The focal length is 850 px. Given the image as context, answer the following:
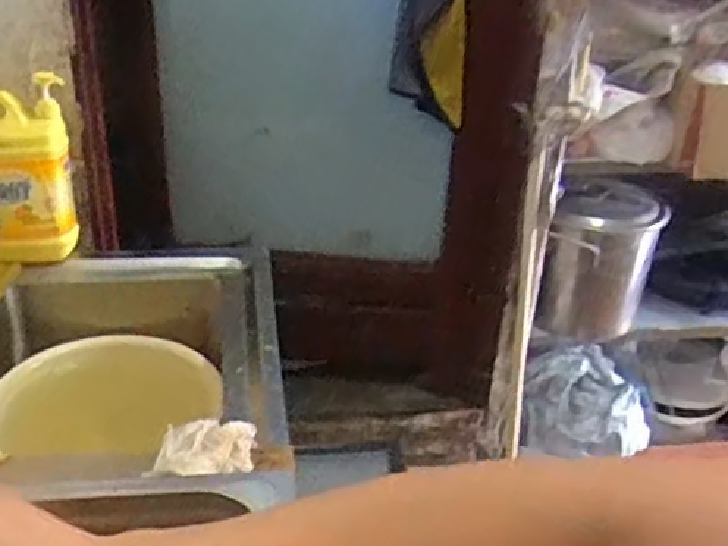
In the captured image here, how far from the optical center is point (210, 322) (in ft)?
4.03

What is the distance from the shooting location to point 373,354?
1.52 meters

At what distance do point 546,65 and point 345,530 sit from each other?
104.3cm

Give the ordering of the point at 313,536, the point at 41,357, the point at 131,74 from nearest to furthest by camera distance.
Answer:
the point at 313,536 < the point at 41,357 < the point at 131,74

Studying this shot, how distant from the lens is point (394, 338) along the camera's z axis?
150.1 cm

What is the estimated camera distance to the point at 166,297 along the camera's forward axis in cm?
122.3

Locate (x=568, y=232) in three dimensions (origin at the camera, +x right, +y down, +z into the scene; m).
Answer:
(0.364, -0.072, 1.554)

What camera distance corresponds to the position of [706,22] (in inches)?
56.25

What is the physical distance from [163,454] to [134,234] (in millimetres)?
962

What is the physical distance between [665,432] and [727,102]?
781 mm

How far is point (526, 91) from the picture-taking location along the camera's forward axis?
1274 millimetres

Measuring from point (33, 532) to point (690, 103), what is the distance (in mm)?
1391

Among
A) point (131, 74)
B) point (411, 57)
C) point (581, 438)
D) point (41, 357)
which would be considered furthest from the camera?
point (581, 438)

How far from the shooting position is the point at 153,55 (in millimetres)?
1433

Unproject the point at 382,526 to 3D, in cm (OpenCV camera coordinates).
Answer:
(0.7, 10.0, 33.8)

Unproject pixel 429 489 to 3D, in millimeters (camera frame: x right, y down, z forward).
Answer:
(26, 87, 345)

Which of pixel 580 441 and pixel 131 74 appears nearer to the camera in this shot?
pixel 131 74

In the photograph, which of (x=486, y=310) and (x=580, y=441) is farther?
(x=580, y=441)

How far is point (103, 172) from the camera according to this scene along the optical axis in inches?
49.75

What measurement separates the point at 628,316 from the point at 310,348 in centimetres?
65.1

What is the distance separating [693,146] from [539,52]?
421mm

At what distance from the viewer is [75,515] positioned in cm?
50.9

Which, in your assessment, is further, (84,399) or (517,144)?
(517,144)
